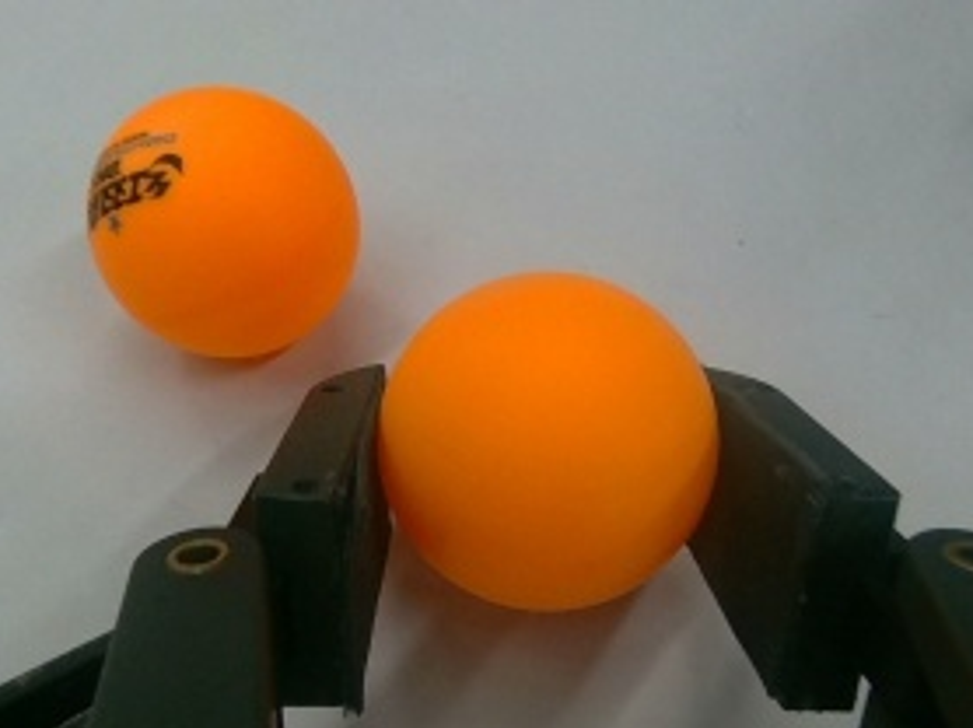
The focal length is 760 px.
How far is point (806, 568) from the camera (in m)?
0.069
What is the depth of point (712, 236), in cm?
14.8
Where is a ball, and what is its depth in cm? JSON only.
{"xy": [547, 407], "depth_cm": 7.0}
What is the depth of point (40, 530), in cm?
11.3
